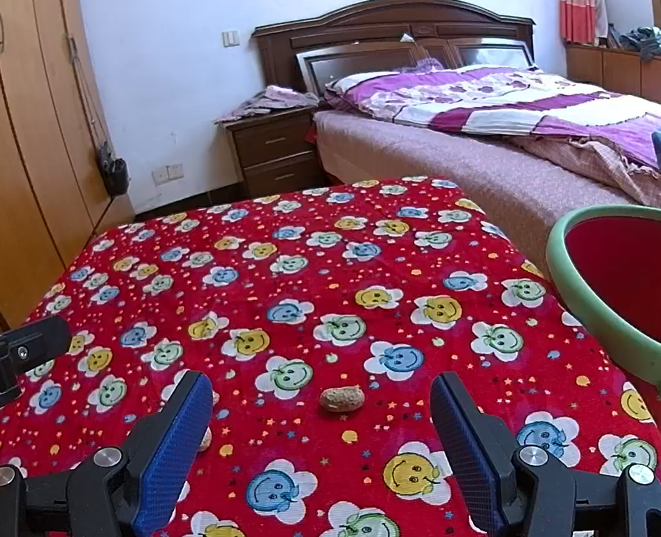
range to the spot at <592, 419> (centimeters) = 17
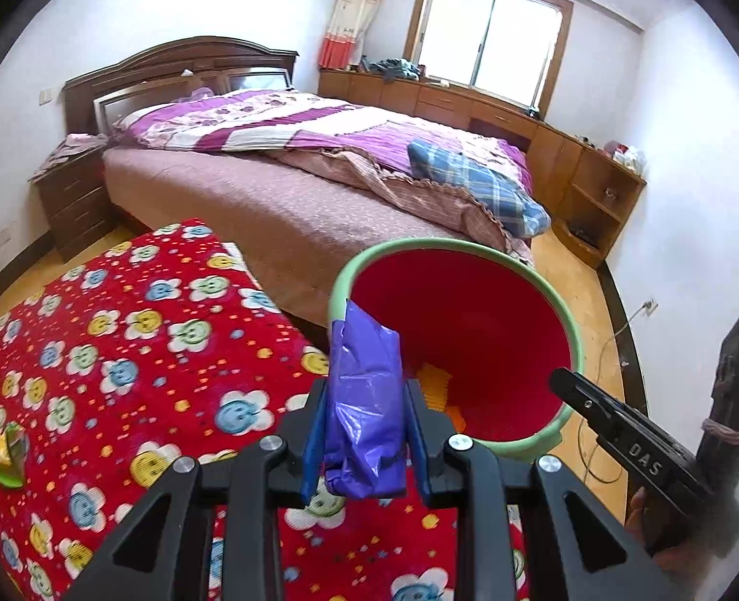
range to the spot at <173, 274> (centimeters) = 25
